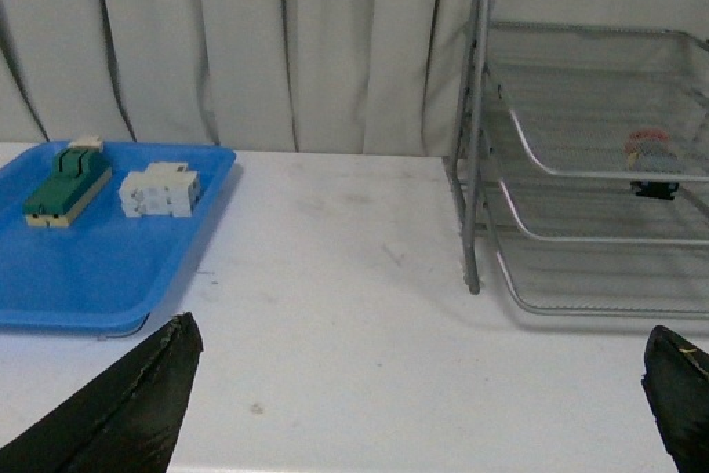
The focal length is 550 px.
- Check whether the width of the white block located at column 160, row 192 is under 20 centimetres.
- yep
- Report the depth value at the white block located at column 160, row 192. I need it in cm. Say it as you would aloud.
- fifty-nine centimetres
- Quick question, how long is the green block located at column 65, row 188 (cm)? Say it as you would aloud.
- twelve centimetres
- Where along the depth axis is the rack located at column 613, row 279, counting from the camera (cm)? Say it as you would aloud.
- fifty-three centimetres
